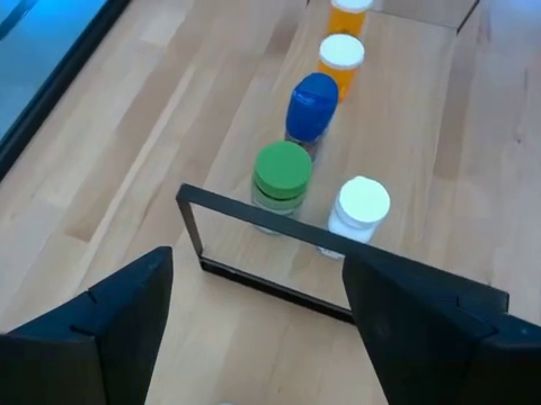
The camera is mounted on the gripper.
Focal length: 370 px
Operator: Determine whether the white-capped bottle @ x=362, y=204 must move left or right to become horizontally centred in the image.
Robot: left
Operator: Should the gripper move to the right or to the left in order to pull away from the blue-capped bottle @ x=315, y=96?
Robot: left
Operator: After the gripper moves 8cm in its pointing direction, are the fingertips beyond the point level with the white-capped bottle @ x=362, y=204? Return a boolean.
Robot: false
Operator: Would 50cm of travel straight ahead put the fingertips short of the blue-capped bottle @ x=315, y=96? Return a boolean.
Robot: false
